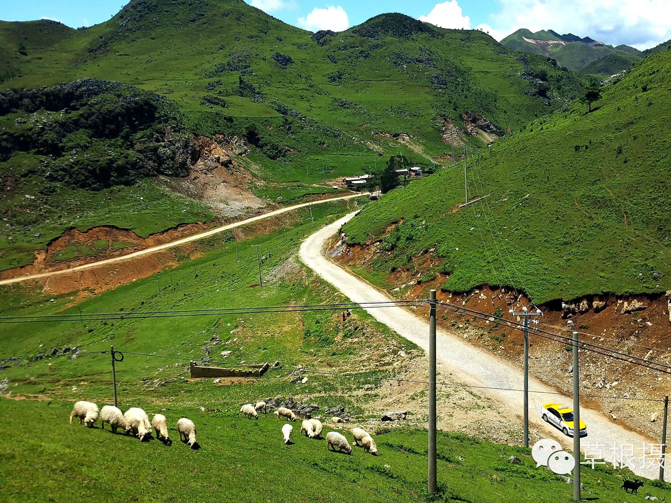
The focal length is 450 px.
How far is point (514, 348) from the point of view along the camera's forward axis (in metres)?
39.1

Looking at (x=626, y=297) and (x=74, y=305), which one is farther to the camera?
(x=74, y=305)

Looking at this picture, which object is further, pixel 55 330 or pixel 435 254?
pixel 55 330

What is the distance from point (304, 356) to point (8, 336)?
52.7 m

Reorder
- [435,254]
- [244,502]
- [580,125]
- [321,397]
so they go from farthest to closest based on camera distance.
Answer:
[580,125]
[435,254]
[321,397]
[244,502]

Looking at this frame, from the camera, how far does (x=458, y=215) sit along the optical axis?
5962 centimetres

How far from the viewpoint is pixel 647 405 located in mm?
30754

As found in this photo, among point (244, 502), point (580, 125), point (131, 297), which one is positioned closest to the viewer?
point (244, 502)

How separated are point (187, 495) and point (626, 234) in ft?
148

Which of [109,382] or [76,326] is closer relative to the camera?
[109,382]

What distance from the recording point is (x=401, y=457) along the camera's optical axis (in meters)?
23.8

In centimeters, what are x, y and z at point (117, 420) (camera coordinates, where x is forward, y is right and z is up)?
(2024, -987, -769)

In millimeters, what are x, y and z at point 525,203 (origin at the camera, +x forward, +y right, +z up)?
(55496, 23747, 6035)

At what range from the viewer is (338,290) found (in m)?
55.4

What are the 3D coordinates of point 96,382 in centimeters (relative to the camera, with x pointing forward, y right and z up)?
(4535, -2424, -1327)

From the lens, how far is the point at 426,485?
20.3 metres

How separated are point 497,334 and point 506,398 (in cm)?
876

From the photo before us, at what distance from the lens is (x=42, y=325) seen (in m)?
73.1

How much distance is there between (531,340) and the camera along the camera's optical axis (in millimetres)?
39054

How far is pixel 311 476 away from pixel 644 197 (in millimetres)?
45403

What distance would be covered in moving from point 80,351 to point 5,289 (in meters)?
32.1

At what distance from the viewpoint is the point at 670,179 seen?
46170 mm

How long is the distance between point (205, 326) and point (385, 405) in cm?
3086
